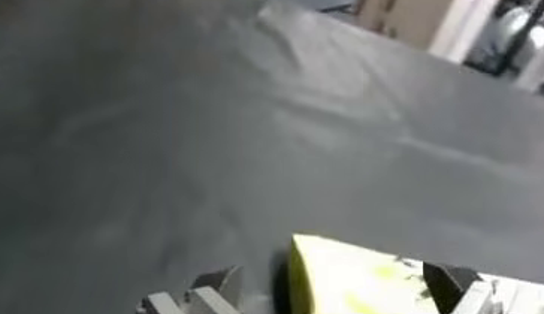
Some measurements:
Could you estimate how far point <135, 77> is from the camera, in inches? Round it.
15
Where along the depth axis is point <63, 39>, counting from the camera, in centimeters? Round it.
39
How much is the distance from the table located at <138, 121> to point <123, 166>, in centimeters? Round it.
5
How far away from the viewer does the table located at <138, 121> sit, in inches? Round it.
14
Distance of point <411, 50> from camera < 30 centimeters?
No.
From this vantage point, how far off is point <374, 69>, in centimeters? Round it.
51
